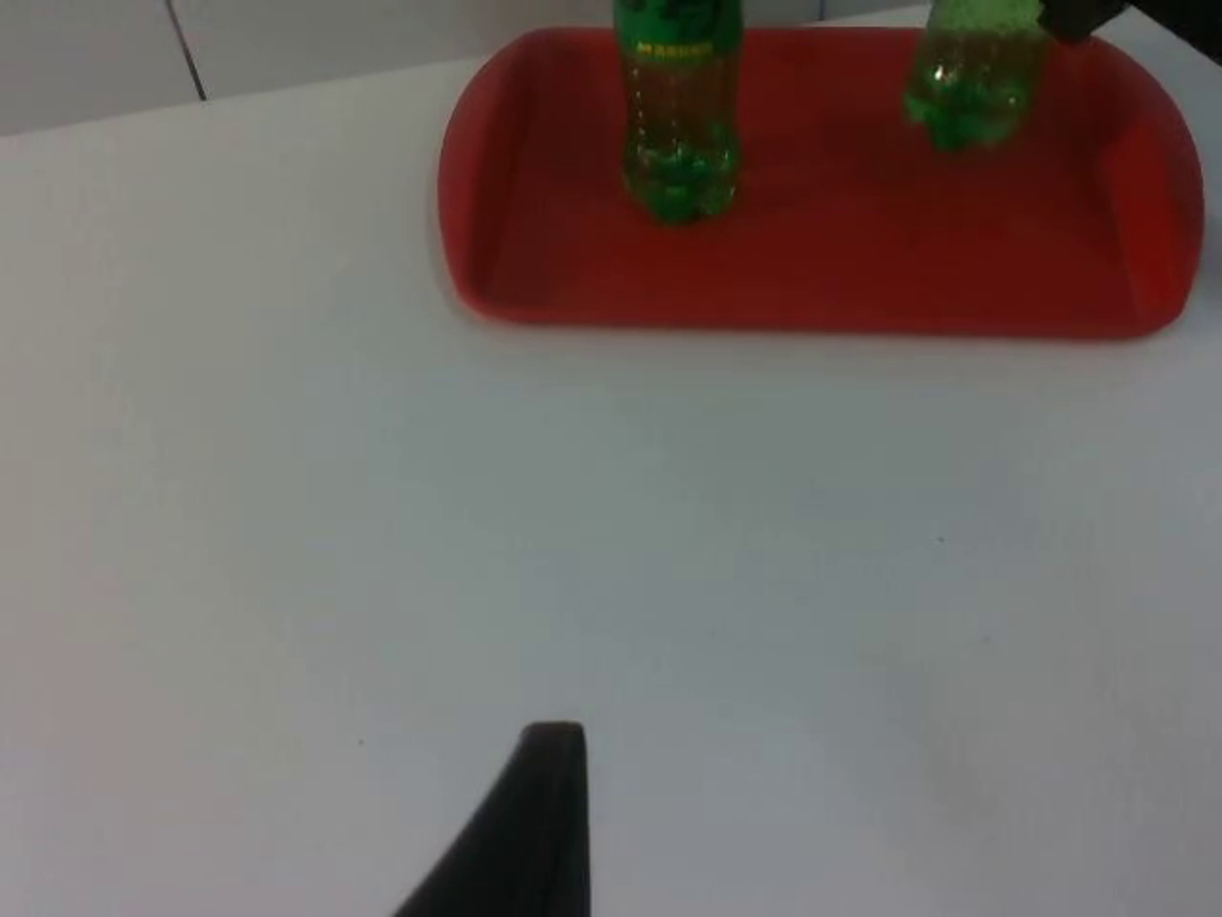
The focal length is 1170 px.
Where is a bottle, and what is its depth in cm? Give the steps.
Position in the image: (680, 46)
Edge pixels: (629, 111), (734, 111)
Apparent size = 734 − 629 = 105 px
True size ≈ 5.2 cm
Depth = focal length × true size / apparent size = 1170 × 5.2 / 105 = 57.9 cm
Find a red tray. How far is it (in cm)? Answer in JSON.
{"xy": [1062, 234], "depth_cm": 60.1}
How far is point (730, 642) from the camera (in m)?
0.460
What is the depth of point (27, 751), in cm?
44.3
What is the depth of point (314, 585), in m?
0.486
